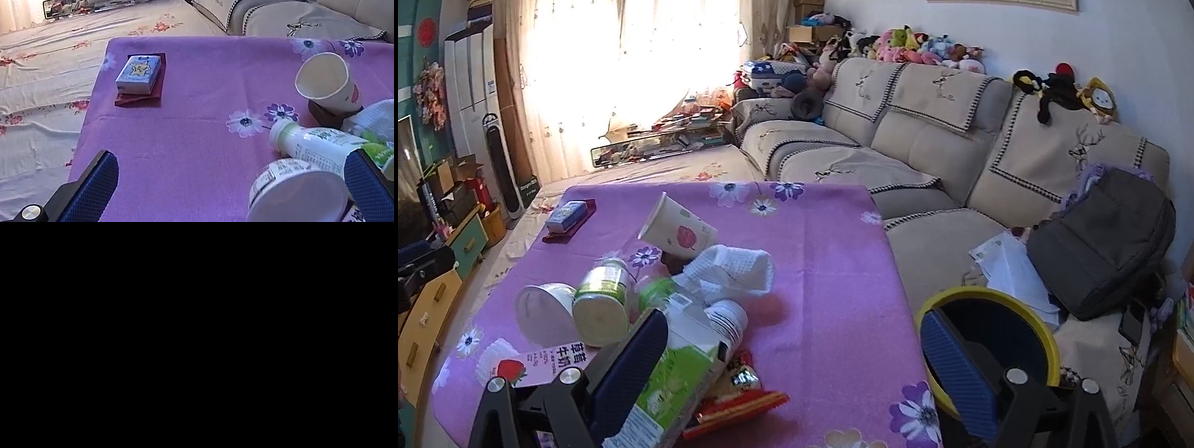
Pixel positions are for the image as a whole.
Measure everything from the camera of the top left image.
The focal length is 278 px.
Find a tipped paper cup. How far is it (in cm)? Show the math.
Pixel: (327, 85)
Edge pixels: (313, 55), (338, 116)
Apparent size = √((338 − 313)² + (116 − 55)²) = 66 px
Physical size ≈ 8.9 cm
Distance from the camera = focal length × physical size / apparent size = 278 × 8.9 / 66 = 37.5 cm
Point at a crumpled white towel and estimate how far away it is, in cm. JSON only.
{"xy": [392, 116], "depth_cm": 30.6}
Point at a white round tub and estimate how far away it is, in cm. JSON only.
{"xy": [295, 207], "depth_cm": 21.1}
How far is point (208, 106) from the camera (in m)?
0.393
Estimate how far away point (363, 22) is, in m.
1.426
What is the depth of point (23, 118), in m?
1.035
